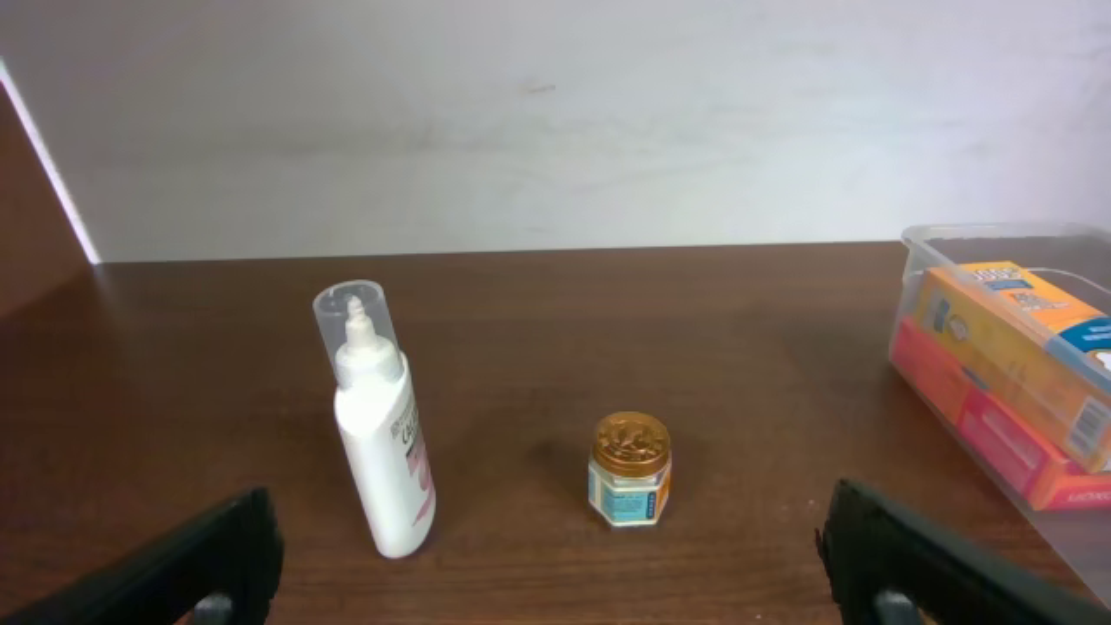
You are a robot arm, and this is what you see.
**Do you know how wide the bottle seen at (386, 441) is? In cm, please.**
3.4 cm

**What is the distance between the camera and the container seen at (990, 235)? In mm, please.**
379 mm

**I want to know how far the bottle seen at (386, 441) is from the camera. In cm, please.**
24.6 cm

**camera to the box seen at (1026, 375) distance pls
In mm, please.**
294 mm

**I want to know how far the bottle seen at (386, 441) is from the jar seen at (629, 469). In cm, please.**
11.7 cm

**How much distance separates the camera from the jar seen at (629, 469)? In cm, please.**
27.8 cm

